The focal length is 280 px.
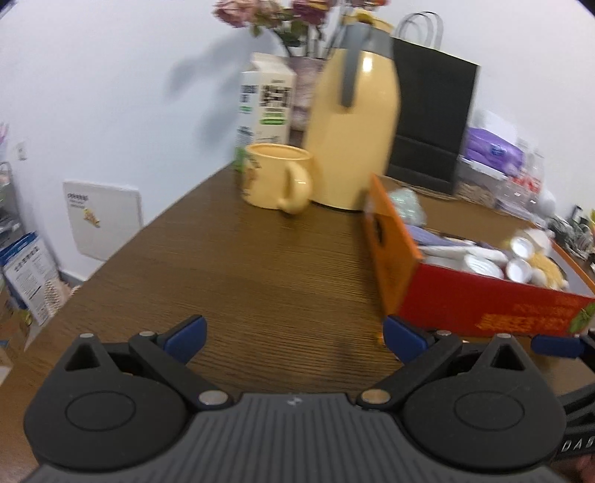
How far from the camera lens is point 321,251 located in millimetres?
313

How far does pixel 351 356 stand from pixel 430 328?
0.079 meters

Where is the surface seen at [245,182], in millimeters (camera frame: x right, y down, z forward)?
(-70, -94, 387)

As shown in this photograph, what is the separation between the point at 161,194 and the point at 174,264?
59.9 cm

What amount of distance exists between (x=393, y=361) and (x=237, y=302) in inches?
5.29

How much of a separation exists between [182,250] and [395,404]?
0.870 feet

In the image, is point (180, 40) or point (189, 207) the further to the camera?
point (180, 40)

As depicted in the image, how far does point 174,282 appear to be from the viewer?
0.768ft

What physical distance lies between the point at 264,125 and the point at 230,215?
0.196 meters

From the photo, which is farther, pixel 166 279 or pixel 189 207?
pixel 189 207

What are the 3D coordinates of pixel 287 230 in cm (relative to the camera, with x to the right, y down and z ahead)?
(-1.0, -2.2, 34.5)

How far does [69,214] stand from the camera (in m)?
0.849

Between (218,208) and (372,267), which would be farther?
(218,208)

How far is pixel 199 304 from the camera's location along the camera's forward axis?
216mm

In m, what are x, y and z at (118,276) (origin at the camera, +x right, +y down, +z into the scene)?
(-0.169, 0.026, 0.225)

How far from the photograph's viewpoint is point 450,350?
7.9cm

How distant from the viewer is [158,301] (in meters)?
0.210

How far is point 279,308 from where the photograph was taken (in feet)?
0.747

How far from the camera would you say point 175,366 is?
7.2cm

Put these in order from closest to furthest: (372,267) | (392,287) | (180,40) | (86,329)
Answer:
(86,329) → (392,287) → (372,267) → (180,40)

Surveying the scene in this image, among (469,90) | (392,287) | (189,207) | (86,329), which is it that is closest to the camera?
(86,329)

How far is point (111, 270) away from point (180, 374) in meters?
0.219

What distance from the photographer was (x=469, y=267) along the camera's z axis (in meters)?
0.212
